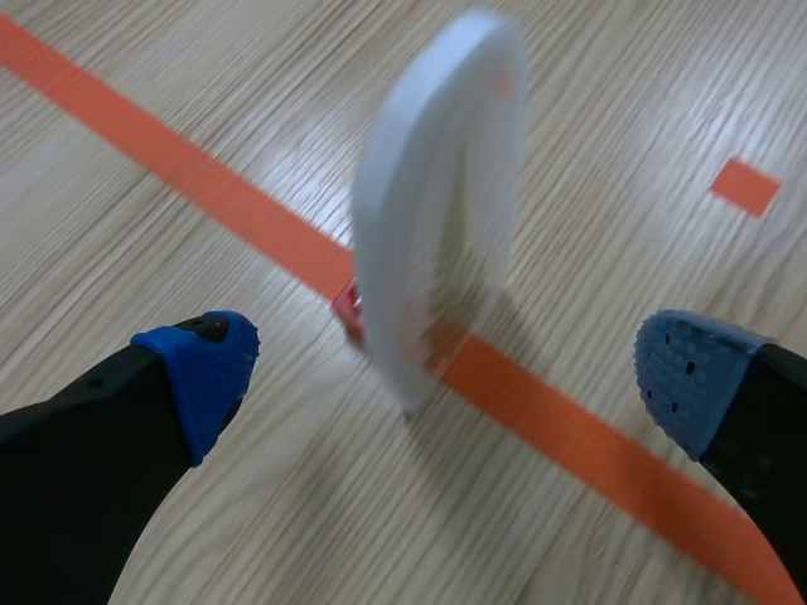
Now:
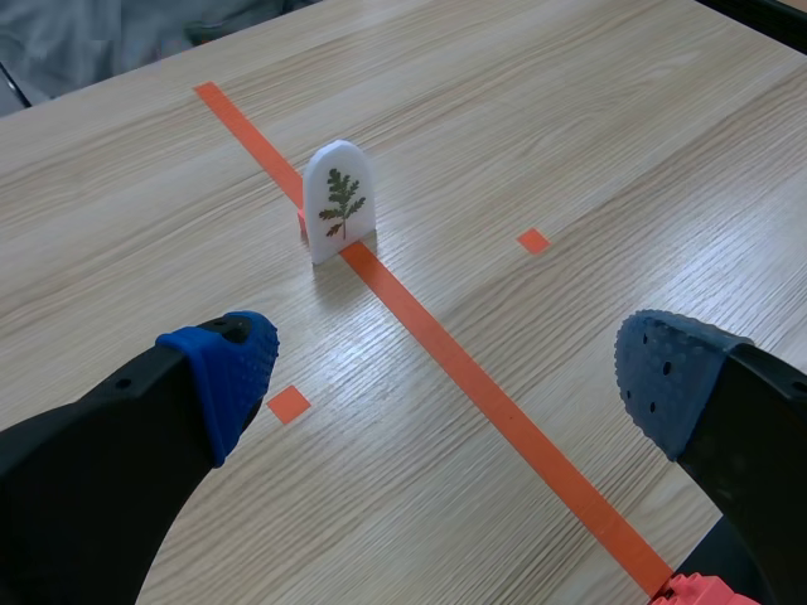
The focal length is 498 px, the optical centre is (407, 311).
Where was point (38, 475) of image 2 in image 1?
on the gripper
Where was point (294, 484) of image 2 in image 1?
out of view
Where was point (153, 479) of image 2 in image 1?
on the gripper
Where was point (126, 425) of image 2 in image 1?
on the gripper
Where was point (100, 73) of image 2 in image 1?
out of view
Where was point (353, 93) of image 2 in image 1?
out of view
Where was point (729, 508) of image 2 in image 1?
on the gripper
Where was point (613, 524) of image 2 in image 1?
out of view
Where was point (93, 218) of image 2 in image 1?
out of view
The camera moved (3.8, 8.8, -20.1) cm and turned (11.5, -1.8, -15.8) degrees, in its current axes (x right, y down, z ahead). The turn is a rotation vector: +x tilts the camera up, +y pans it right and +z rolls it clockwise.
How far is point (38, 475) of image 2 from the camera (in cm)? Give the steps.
Match in image 1: it moves with the camera, so can't triangulate
Depth ≈ 6.1 cm
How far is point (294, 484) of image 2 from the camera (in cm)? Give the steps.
Match in image 1: out of view, so can't triangulate
Depth ≈ 28.7 cm
